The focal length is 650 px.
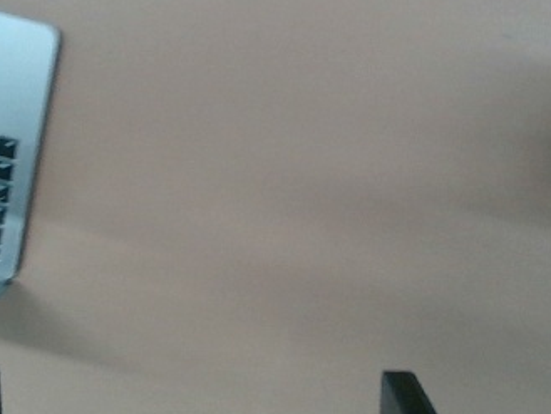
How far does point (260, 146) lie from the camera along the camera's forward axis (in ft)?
1.645

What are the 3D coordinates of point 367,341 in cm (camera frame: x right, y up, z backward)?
(7.5, -10.9, -55.1)

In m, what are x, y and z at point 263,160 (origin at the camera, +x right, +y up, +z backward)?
(-0.010, 0.037, -0.504)

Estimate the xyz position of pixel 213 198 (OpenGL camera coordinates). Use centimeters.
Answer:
(-4.9, 0.7, -51.3)

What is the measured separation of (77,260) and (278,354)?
0.183 m

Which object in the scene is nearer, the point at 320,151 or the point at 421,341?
the point at 320,151

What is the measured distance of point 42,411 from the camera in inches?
22.34

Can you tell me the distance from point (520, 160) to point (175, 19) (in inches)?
11.20

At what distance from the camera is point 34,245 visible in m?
0.523

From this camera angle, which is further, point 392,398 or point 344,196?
point 344,196

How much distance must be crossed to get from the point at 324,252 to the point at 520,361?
0.618ft

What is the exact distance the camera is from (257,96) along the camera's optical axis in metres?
0.490

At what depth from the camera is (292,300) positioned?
0.540 meters

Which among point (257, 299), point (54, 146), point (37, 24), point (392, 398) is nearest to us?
point (392, 398)

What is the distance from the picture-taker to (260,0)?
1.537ft

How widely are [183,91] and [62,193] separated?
12.8cm

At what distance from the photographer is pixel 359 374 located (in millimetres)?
560

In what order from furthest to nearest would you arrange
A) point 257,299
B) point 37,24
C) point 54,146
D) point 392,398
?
point 257,299
point 54,146
point 37,24
point 392,398

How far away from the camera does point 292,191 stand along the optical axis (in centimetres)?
51.2

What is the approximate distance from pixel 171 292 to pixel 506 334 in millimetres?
276

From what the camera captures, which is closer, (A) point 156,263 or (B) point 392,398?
(B) point 392,398

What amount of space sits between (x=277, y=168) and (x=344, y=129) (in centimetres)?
6.0

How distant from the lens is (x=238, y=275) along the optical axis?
533 millimetres
